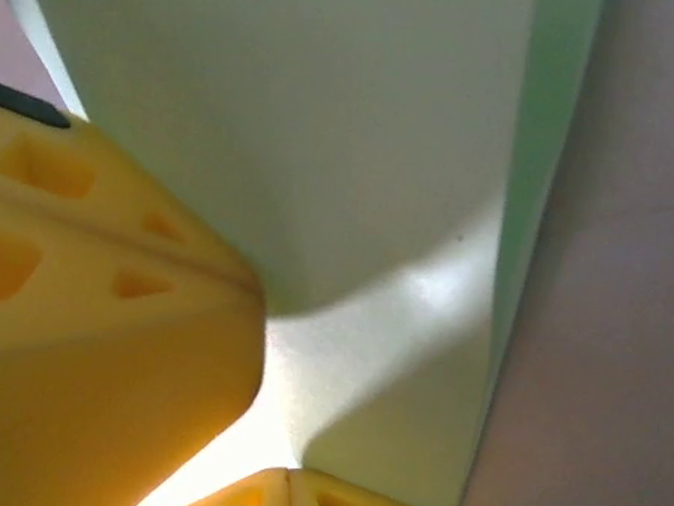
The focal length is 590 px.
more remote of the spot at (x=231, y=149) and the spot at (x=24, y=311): the spot at (x=231, y=149)
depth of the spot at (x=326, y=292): 68 mm
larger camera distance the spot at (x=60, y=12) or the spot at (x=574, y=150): the spot at (x=60, y=12)
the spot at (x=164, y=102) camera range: 68 mm
